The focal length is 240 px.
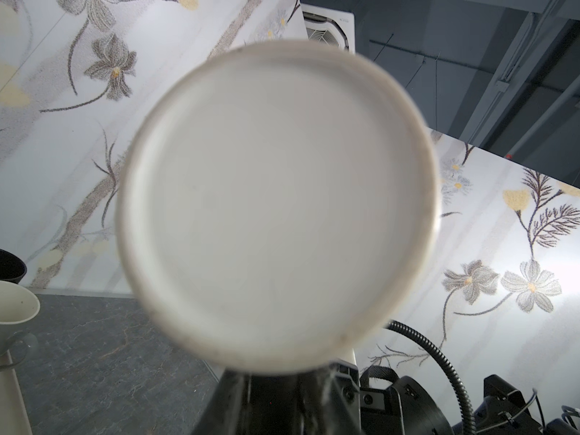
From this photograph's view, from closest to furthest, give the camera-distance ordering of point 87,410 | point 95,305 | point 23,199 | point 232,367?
point 232,367 → point 87,410 → point 23,199 → point 95,305

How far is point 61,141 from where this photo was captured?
437mm

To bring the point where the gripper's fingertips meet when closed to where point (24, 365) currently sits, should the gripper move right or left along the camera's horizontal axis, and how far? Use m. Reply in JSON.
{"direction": "left", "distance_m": 0.409}

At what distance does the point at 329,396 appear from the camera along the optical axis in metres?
0.067

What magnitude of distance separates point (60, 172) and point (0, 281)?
0.735 feet

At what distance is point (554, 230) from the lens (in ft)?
2.071

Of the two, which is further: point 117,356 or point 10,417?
point 117,356

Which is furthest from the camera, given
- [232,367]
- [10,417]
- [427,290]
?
[427,290]

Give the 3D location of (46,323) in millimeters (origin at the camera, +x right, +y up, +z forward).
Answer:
(-463, -188, 439)

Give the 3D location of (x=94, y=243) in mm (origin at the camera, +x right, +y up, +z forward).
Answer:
(-481, -60, 573)

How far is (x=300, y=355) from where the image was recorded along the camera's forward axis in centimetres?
6.7

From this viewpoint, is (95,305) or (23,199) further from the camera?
(95,305)

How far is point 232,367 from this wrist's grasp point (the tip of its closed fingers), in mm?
35

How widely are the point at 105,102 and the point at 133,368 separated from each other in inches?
20.15

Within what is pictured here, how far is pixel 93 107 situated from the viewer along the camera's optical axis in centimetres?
45.2

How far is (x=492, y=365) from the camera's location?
58.7 cm

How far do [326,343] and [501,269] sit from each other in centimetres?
77.5

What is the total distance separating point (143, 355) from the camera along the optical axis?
541 mm

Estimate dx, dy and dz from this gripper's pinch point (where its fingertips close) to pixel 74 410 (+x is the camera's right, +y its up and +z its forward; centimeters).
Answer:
(-32.7, -22.8, 26.5)

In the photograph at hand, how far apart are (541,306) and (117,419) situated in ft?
2.963

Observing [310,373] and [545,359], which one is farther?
[545,359]

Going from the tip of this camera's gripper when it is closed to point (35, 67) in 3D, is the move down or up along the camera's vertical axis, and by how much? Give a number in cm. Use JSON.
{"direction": "up", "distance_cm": 27.5}

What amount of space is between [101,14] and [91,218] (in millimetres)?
383

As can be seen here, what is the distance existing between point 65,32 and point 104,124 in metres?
0.147

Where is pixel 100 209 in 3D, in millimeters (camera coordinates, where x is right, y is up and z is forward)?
(-448, 17, 552)

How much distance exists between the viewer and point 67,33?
37.9cm

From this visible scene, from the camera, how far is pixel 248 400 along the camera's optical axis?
0.238 feet
